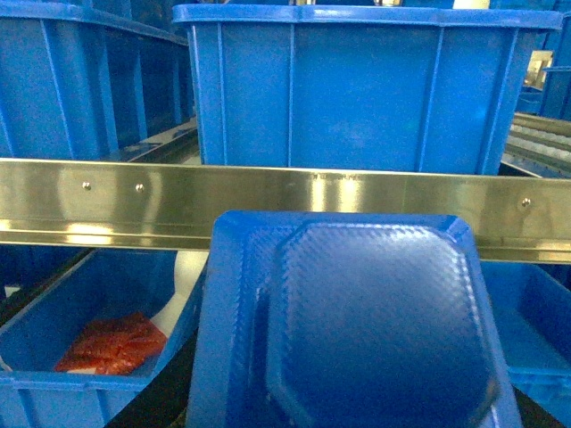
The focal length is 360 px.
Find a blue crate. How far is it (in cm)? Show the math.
Position in the image: (403, 95)
Opposite edges: (193, 83), (517, 92)
Size in the image = √((517 − 193)² + (92 − 83)²) = 324 px
Actual size ≈ 30.7 cm
Depth = focal length × actual size / size in the image = 360 × 30.7 / 324 = 34.1 cm
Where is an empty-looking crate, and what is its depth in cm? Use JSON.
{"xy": [94, 82], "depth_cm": 37.6}
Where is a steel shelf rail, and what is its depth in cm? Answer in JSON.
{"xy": [94, 200], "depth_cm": 35.5}
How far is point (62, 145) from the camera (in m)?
0.371
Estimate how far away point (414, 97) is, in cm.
34.0
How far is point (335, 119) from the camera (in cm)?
34.9
